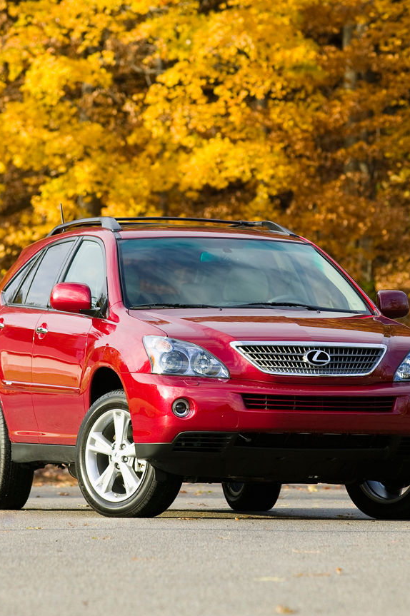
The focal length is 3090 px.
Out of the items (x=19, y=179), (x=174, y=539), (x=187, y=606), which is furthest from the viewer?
(x=19, y=179)

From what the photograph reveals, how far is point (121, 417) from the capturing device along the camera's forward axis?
63.8 ft

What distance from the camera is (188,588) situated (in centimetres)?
1358

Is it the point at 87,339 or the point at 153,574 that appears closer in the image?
the point at 153,574

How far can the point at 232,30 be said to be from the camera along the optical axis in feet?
166

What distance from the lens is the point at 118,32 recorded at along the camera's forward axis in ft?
173

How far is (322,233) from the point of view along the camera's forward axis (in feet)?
185

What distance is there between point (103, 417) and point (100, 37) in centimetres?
3431

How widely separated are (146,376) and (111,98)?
1541 inches

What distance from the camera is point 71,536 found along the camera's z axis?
17807mm

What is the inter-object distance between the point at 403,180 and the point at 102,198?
40.9 feet

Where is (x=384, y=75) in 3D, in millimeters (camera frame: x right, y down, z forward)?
(3388, -4392, 58275)

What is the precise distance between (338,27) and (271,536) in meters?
39.8

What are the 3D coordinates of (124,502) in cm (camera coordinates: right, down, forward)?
(-51, 124, 1963)

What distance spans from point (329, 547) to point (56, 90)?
3553 centimetres

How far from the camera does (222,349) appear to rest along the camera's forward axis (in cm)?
1884

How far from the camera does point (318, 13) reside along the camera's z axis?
54.6m

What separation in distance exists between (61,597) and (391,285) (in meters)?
45.2

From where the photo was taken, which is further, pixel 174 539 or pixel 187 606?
pixel 174 539

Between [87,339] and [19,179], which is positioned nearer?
[87,339]

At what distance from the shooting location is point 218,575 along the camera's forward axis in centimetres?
1439

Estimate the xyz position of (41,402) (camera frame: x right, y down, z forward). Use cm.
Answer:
(-113, 66, 2134)

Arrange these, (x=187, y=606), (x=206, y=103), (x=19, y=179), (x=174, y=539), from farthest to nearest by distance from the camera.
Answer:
(x=19, y=179) > (x=206, y=103) > (x=174, y=539) > (x=187, y=606)
